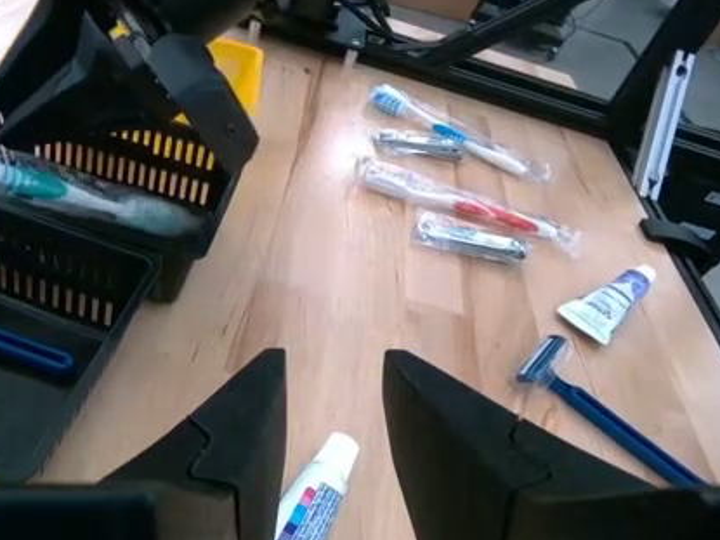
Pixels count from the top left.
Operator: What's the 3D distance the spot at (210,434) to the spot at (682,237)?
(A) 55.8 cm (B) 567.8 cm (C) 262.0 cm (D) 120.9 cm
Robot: A
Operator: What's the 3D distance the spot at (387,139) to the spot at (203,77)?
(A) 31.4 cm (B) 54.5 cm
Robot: A
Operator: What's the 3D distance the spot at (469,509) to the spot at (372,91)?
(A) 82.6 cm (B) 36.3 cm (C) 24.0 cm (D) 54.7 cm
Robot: D
